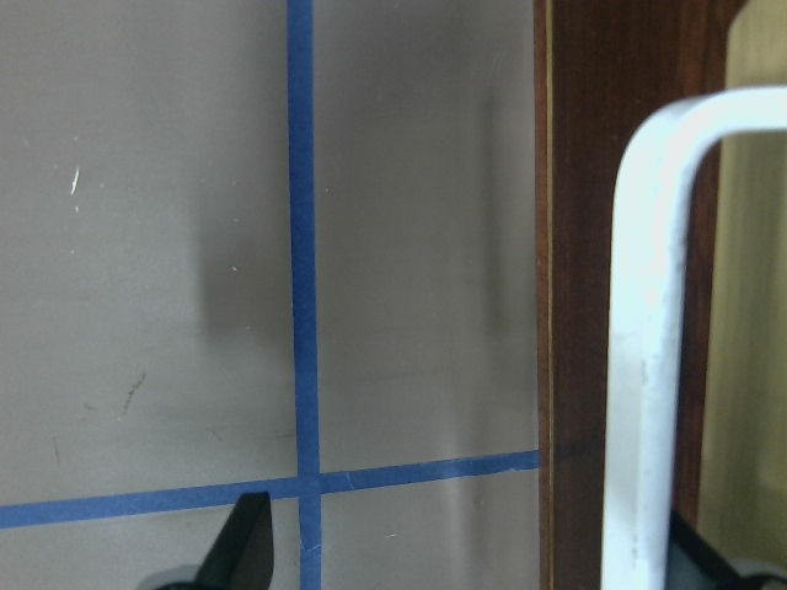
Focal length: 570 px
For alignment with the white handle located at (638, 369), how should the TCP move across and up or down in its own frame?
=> 4.4 centimetres to the right and 4.4 centimetres up, then it's aligned.
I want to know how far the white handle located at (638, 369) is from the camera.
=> The white handle located at (638, 369) sits about 13.2 centimetres away.
